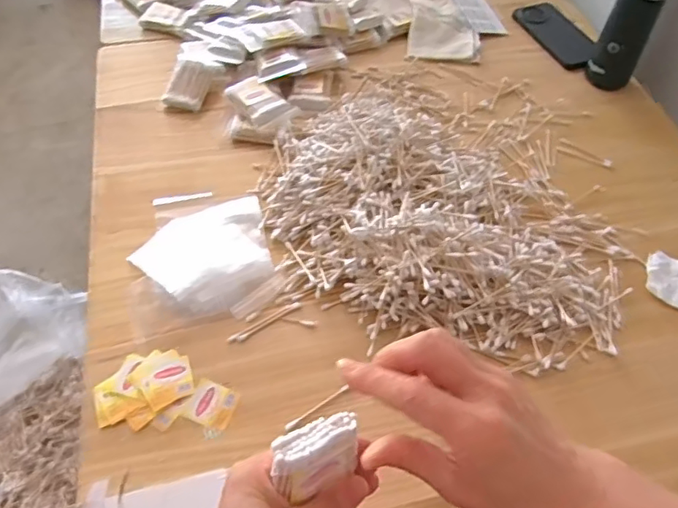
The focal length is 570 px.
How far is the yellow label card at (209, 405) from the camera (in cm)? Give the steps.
Edge pixels: (186, 400), (229, 422)
Physical span ≈ 4.6 cm
Span in pixels = √((229 - 186)² + (422 - 400)²) = 48 px
Distance = focal length · physical span / span in pixels = 570 · 4.6 / 48 = 54.6 cm
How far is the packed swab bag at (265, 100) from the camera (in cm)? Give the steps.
Edge pixels: (232, 85), (283, 123)
Physical span ≈ 8.6 cm
Span in pixels = √((283 - 232)² + (123 - 85)²) = 64 px
Distance = focal length · physical span / span in pixels = 570 · 8.6 / 64 = 76.6 cm
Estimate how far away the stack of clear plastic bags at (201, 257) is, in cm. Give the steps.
Edge pixels: (134, 292), (272, 257)
Physical span ≈ 15.8 cm
Span in pixels = √((272 - 134)² + (292 - 257)²) = 142 px
Distance = focal length · physical span / span in pixels = 570 · 15.8 / 142 = 63.4 cm
